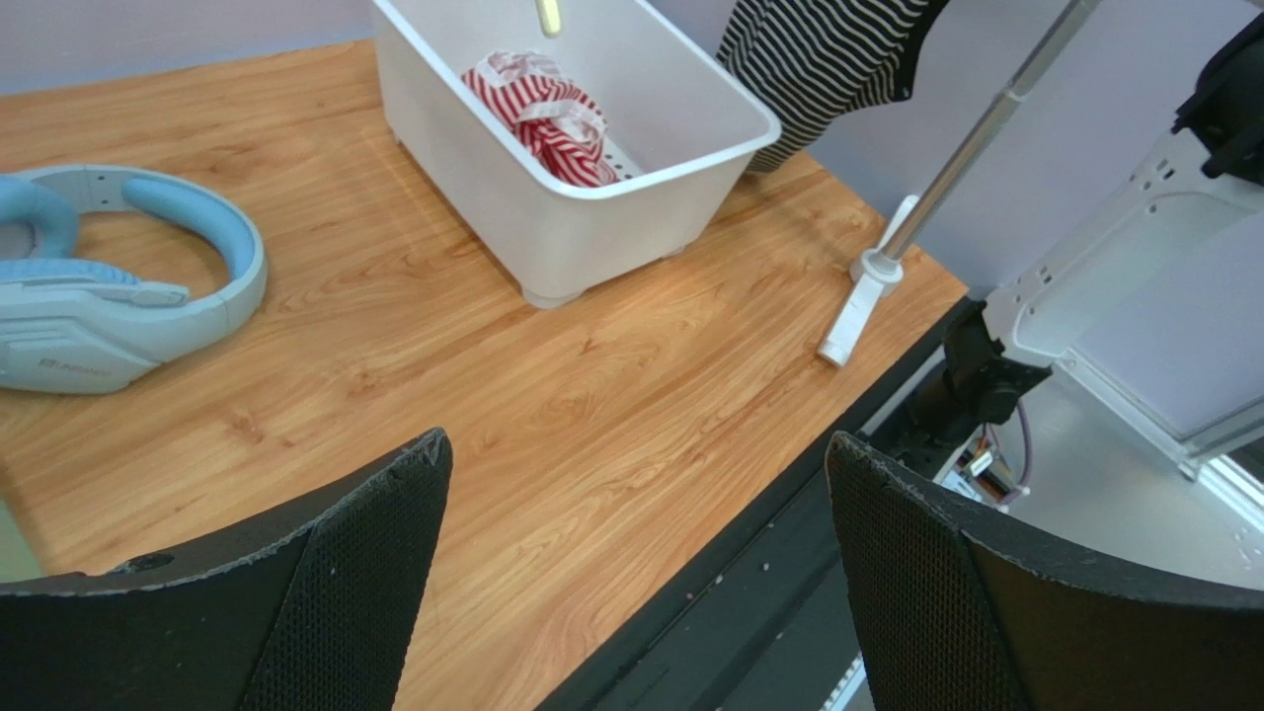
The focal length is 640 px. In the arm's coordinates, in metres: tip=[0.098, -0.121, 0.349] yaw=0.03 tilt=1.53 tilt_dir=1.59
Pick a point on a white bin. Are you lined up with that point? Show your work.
White bin: pixel (568, 235)
Going straight down, the gripper lands at: (493, 700)
Offset right in the picture: about 0.002 m
Offset up in the picture: about 0.315 m
Picture right, in the arm's axes = (cos(yaw), sin(yaw)) = (cos(0.03), sin(0.03)) = (1.000, 0.030)
Picture up, in the arm's axes = (-sin(yaw), cos(yaw)) = (-0.030, 1.000)
Move = offset right * picture right + offset up * picture up = 0.002 * (1.000, 0.030) + 0.315 * (-0.030, 1.000) = (-0.007, 0.315) m
Goal = tip + move = (0.098, -0.121) + (-0.007, 0.315) = (0.091, 0.194) m
Length of the move = sqrt((-0.007)^2 + 0.315^2) = 0.315 m
Lined up (within 0.02 m)? 0.315 >= 0.02, so no
